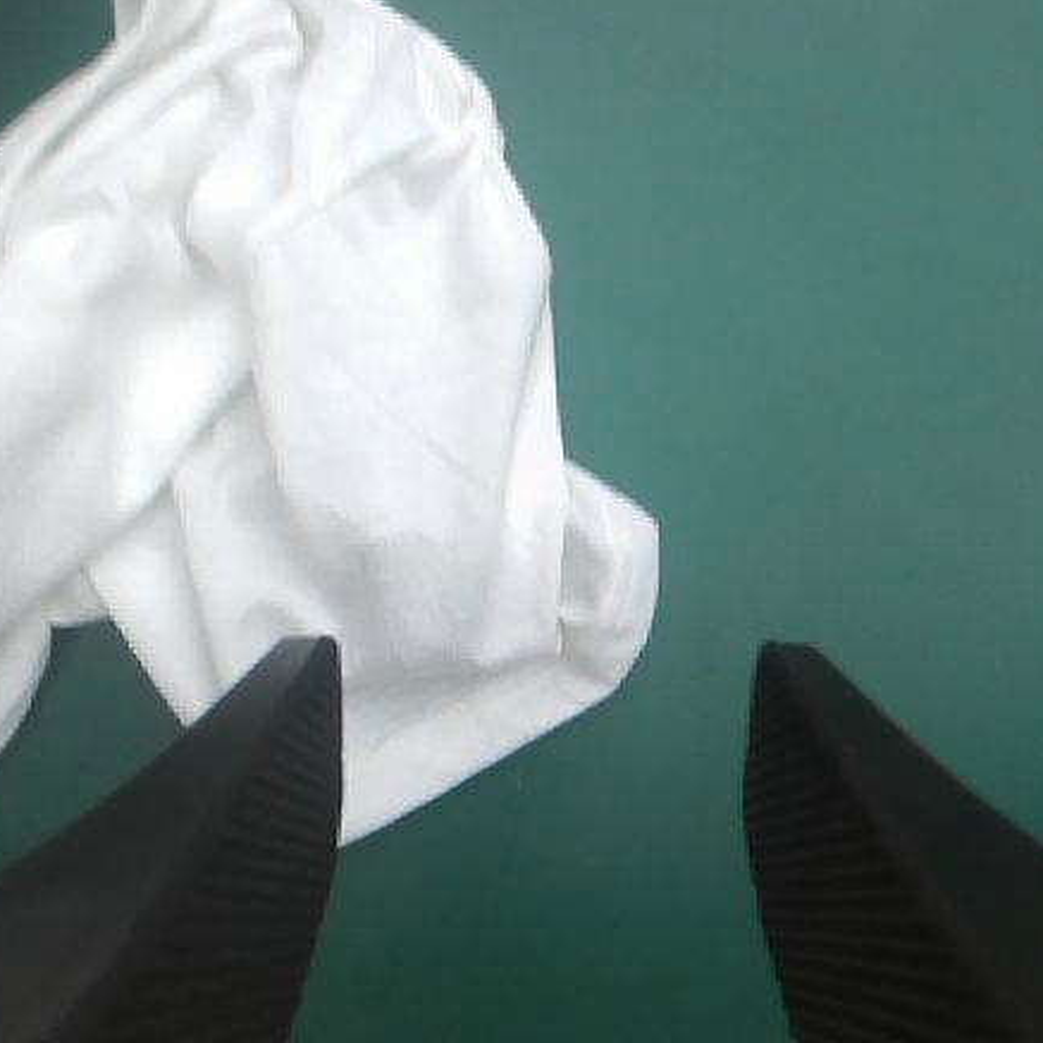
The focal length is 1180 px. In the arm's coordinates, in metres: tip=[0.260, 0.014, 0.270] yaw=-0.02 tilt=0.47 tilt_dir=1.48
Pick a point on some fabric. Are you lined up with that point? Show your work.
Fabric: at (211, 387)
Where the gripper would land: (511, 617)
Error right in the picture ~ -0.078 m
Error up in the picture ~ 0.057 m
Picture right, in the arm's axes = (cos(yaw), sin(yaw)) = (cos(-0.02), sin(-0.02)) = (1.000, -0.020)
Picture up, in the arm's axes = (-sin(yaw), cos(yaw)) = (0.020, 1.000)
Move = error right * picture right + error up * picture up = -0.078 * (1.000, -0.020) + 0.057 * (0.020, 1.000) = (-0.077, 0.059) m
Target = tip + move = (0.260, 0.014) + (-0.077, 0.059) = (0.183, 0.073) m
Length of the move = sqrt((-0.077)**2 + 0.059**2) = 0.097 m
Lined up (within 0.02 m)? 0.097 >= 0.02, so no
